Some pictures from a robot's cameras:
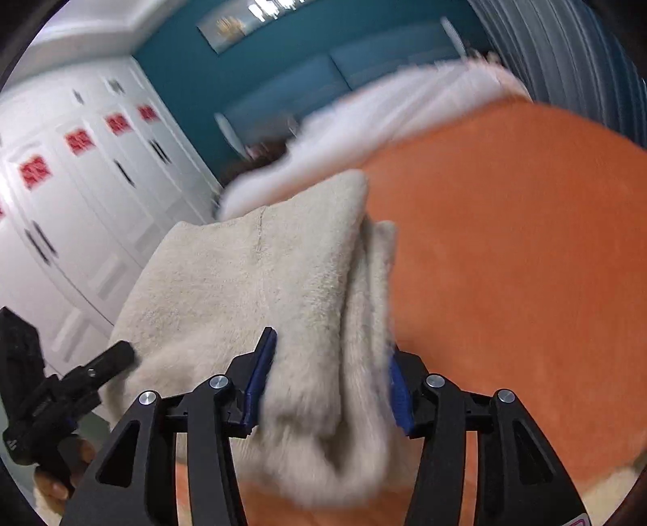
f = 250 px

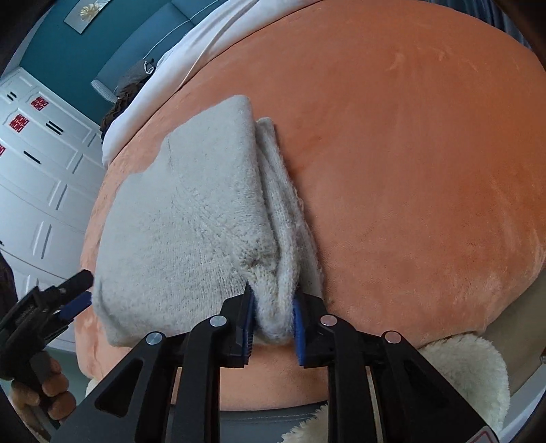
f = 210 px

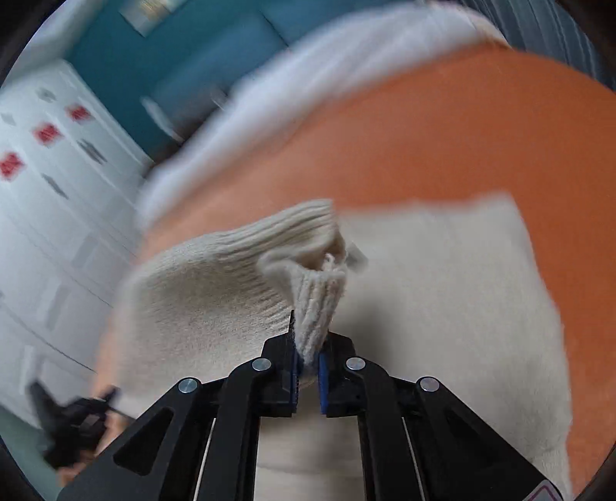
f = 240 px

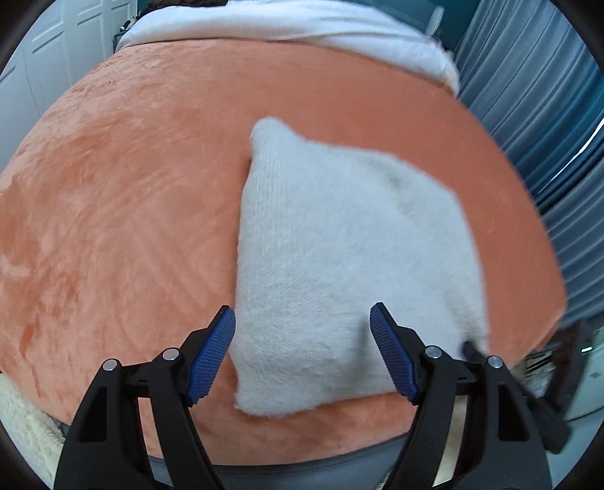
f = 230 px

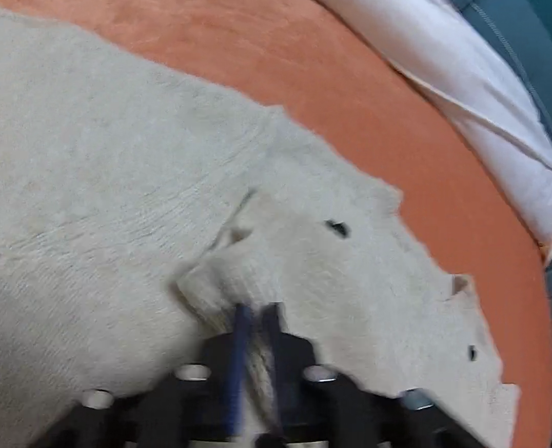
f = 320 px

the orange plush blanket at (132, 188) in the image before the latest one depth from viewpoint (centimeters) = 21.1
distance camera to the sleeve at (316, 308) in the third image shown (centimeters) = 9.4
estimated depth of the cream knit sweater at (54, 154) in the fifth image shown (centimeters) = 11.0
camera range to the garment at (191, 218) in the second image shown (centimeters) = 14.3
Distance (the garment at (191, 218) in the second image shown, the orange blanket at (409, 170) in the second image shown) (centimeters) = 17.2
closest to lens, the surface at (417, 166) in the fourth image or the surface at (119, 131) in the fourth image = surface at (119, 131) in the fourth image
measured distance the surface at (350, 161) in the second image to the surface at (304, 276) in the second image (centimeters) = 11.0
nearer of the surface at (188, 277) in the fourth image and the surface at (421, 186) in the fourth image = surface at (188, 277) in the fourth image
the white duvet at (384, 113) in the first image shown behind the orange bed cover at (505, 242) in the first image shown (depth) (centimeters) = 53.9
